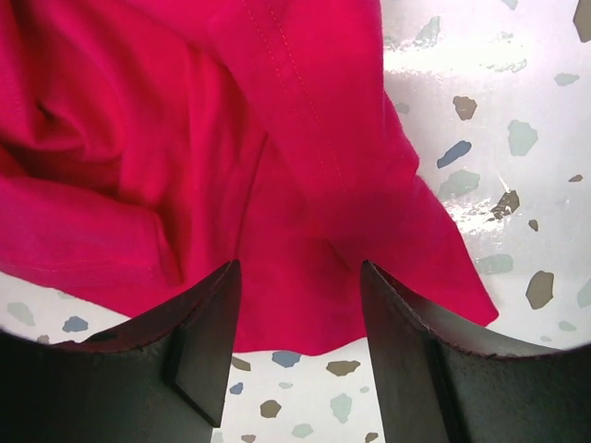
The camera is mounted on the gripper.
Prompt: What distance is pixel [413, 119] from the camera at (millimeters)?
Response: Somewhere near 158 millimeters.

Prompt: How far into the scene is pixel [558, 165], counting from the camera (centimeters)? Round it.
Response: It's about 16 centimeters away.

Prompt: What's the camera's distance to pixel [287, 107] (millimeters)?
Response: It's 138 millimeters away.

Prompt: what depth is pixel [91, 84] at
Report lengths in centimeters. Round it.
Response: About 16 centimeters from the camera.

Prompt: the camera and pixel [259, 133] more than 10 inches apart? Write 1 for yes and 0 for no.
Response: 0

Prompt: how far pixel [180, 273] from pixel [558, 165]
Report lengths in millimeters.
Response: 185 millimeters

